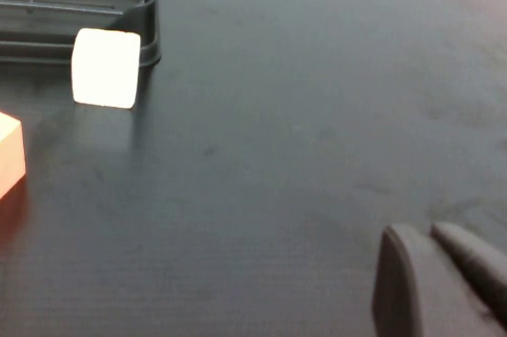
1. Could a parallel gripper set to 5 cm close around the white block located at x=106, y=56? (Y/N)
Y
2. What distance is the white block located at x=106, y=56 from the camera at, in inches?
The distance from the camera to the white block located at x=106, y=56 is 13.3 in.
